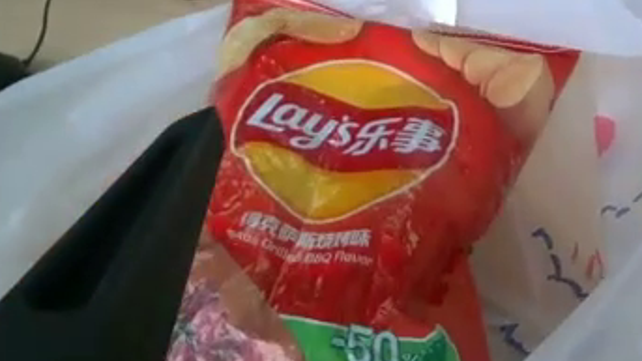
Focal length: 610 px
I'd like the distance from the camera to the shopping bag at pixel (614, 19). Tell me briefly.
I'd say 18.3 centimetres.

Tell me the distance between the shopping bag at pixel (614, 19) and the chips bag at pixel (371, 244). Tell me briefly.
10.5 centimetres or so.

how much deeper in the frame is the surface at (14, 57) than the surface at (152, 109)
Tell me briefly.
Around 14.8 centimetres deeper.

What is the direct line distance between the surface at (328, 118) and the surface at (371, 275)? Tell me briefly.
6.5 centimetres or so.

